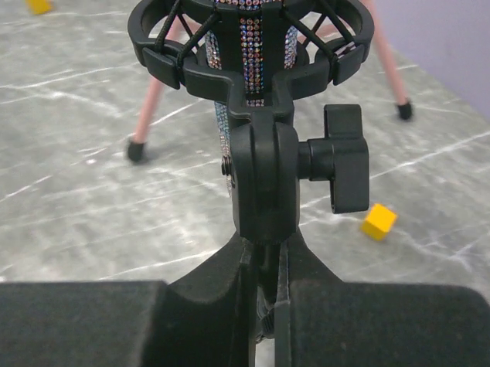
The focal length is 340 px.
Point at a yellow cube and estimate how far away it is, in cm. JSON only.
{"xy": [381, 218], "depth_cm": 34.4}
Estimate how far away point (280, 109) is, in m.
0.10
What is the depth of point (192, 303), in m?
0.04
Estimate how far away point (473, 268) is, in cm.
35.2
